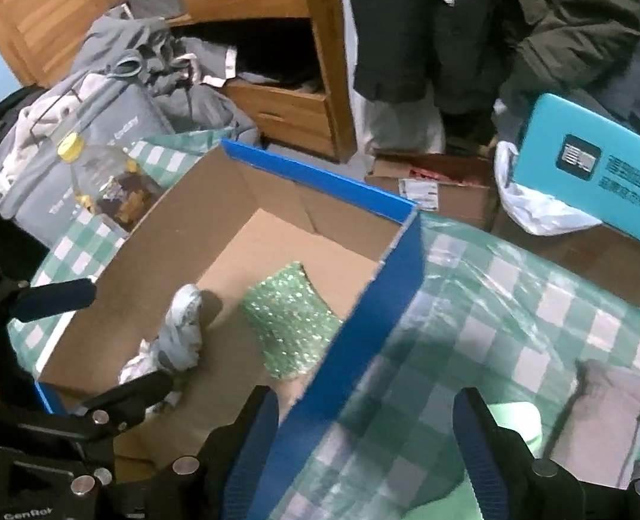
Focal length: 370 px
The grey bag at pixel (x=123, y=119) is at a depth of 0.57 metres.
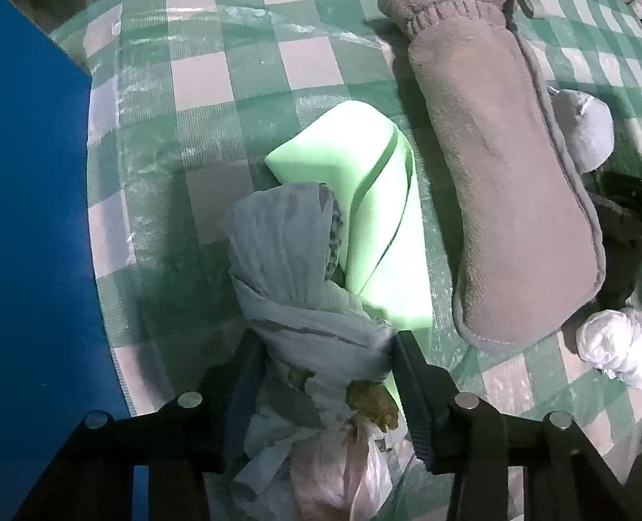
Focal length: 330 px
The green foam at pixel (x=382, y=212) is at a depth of 0.14 metres.
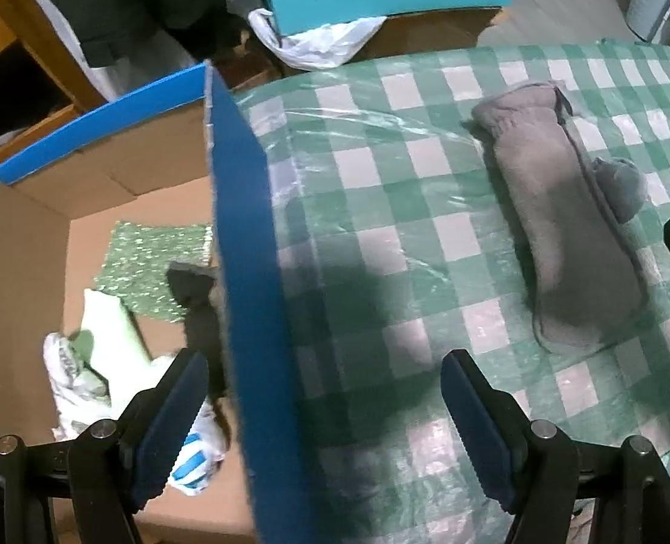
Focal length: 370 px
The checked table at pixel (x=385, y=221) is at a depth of 0.26 metres.
